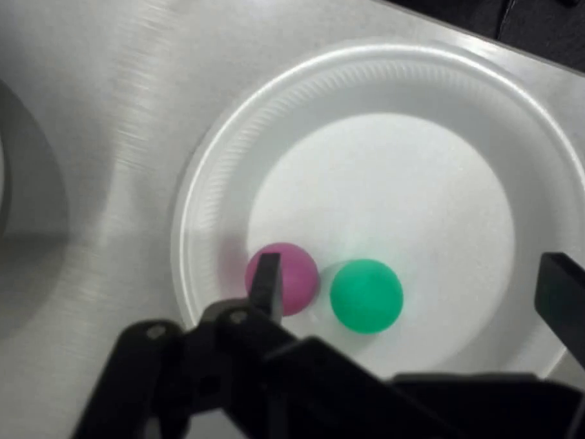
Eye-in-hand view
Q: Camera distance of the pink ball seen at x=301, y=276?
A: Close to 24.7 centimetres.
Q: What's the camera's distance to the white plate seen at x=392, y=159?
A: 26.8 centimetres.
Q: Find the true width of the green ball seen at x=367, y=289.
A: Just about 3.8 centimetres.
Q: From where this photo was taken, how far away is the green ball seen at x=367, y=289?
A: Maybe 24.6 centimetres.
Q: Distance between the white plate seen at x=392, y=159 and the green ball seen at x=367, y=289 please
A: Roughly 7.5 centimetres in a straight line.
